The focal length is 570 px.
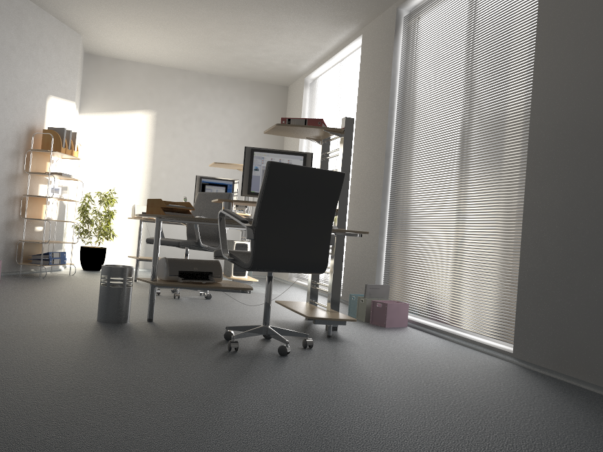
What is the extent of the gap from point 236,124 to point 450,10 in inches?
179

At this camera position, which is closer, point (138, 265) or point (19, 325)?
point (19, 325)

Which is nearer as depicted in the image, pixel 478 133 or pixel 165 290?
pixel 478 133

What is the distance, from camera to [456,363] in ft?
11.0

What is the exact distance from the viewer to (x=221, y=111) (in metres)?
8.60

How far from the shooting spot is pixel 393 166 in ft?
17.9

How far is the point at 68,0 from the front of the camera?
6111 millimetres

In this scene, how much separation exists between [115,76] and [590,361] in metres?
7.19

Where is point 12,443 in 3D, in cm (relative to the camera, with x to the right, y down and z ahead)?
(-83, 62, 163)

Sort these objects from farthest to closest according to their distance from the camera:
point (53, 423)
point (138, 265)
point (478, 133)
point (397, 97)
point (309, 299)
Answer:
point (138, 265)
point (397, 97)
point (309, 299)
point (478, 133)
point (53, 423)

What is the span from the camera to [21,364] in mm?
2509

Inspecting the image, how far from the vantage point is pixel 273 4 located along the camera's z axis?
5809 millimetres

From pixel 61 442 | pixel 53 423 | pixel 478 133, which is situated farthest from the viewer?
pixel 478 133

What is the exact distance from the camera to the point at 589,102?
3.12 metres

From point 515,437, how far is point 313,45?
5721 mm

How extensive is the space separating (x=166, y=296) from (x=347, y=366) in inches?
113

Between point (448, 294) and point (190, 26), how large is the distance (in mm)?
4341

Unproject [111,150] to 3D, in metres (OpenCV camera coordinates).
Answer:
(-2.70, -1.08, 8.11)

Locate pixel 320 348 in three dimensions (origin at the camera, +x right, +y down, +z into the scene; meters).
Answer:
(0.12, 0.74, 3.46)

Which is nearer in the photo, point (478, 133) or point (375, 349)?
point (375, 349)

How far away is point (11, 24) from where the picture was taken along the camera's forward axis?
19.5 feet

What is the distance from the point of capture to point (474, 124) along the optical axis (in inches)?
167

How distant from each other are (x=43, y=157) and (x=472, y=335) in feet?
16.7
